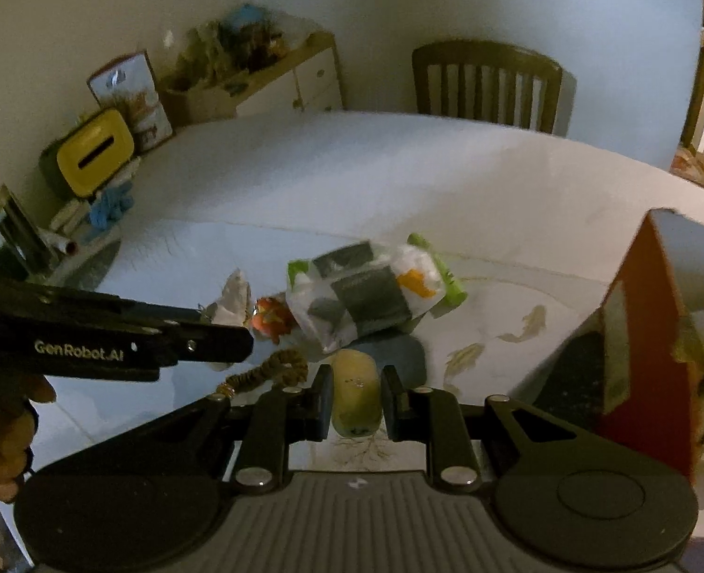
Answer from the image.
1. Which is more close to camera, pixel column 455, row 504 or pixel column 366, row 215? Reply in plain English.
Pixel column 455, row 504 is closer.
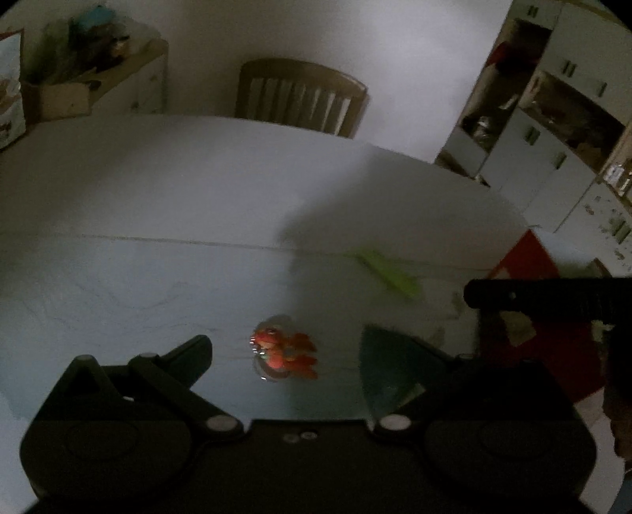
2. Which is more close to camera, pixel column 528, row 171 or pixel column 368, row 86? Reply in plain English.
Pixel column 368, row 86 is closer.
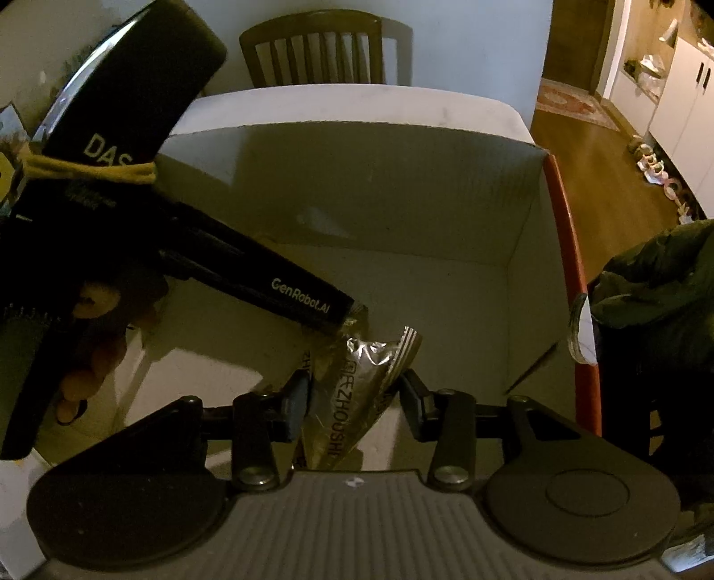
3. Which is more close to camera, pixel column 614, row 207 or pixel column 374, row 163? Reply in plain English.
Pixel column 374, row 163 is closer.
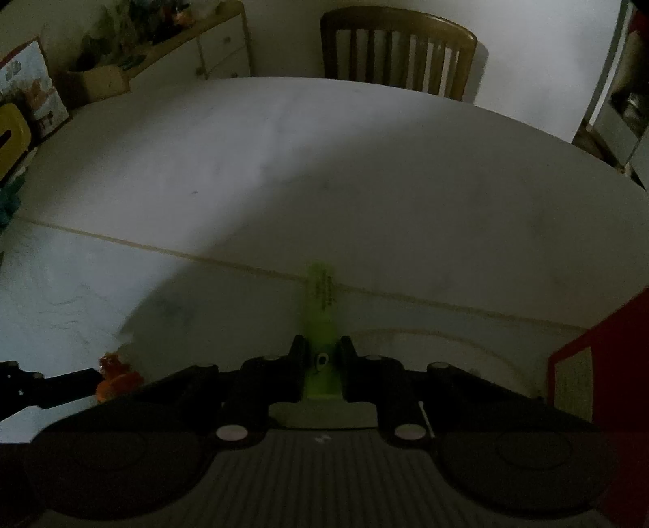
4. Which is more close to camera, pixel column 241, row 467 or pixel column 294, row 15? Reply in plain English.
Pixel column 241, row 467 is closer.
